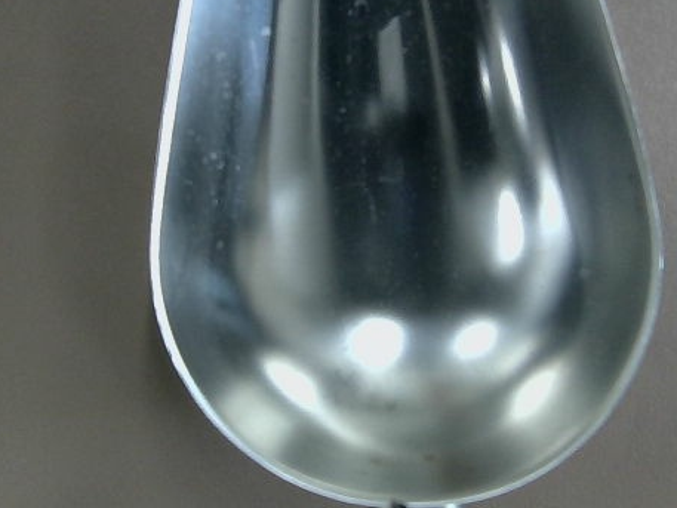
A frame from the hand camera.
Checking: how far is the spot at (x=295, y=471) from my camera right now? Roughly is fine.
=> 13 centimeters
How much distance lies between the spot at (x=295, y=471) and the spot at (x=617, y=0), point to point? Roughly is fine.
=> 13 centimeters
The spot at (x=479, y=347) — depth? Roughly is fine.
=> 15 centimeters
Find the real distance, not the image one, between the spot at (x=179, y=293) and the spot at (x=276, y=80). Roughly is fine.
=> 5 centimeters
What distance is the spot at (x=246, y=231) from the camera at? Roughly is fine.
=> 15 centimeters
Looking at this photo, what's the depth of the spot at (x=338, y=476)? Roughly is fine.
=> 13 centimeters
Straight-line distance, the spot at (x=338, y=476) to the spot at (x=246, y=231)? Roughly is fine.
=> 5 centimeters
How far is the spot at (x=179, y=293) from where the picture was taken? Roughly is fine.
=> 15 centimeters
